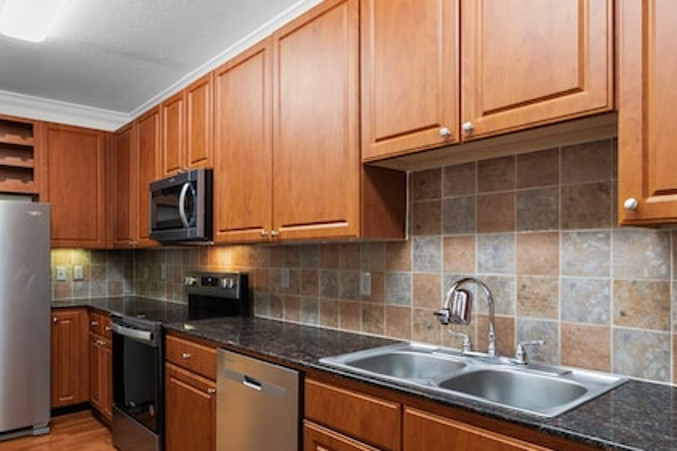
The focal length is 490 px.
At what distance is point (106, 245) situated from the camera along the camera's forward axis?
384 centimetres

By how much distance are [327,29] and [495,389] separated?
155cm

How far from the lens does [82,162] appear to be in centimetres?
376

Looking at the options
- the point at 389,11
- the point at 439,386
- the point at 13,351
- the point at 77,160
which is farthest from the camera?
the point at 77,160

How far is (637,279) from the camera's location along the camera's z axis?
5.05ft

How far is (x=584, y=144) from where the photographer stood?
5.49 ft

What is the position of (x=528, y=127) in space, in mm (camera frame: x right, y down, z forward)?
(535, -275, 1460)

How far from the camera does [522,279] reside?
5.89 feet

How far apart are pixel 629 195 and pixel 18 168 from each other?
3.94 metres

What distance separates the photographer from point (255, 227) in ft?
7.99

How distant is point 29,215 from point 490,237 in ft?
9.52

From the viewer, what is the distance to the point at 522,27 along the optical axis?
4.82 ft

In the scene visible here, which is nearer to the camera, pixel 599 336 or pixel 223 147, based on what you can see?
pixel 599 336

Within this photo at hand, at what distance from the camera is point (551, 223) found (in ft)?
5.69

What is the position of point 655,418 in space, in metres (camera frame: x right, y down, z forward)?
(0.73, 0.45, 1.17)

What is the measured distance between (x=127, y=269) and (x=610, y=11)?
4.08 m

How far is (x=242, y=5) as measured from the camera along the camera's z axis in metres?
2.42

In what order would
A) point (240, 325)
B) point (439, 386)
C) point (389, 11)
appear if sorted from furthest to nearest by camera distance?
point (240, 325) → point (389, 11) → point (439, 386)

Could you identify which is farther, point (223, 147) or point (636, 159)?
point (223, 147)

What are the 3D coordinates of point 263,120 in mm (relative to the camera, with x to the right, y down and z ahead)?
(-375, -507, 2412)

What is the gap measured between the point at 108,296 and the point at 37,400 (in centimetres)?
119

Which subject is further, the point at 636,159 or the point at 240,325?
the point at 240,325

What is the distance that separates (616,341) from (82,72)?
130 inches
